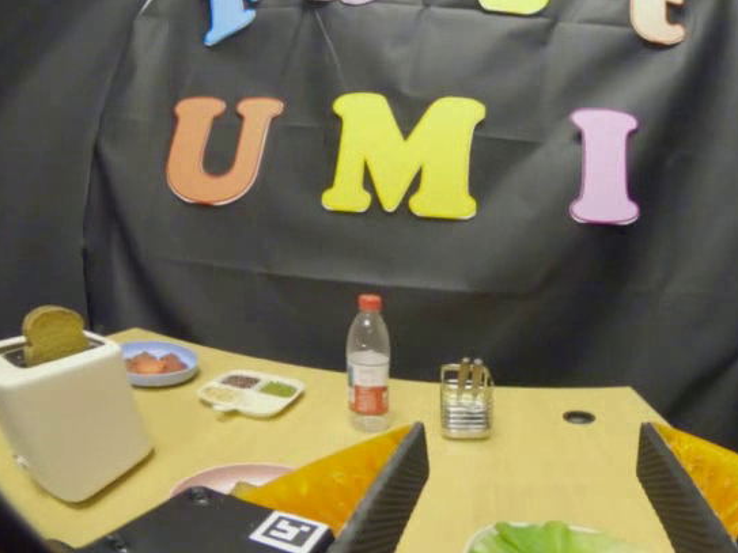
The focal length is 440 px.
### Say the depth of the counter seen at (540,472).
Approximately 46.8 centimeters.

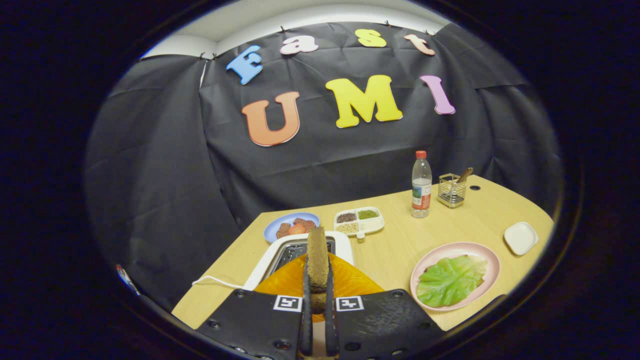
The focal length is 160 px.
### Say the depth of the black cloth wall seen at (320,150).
Approximately 77.9 centimeters.

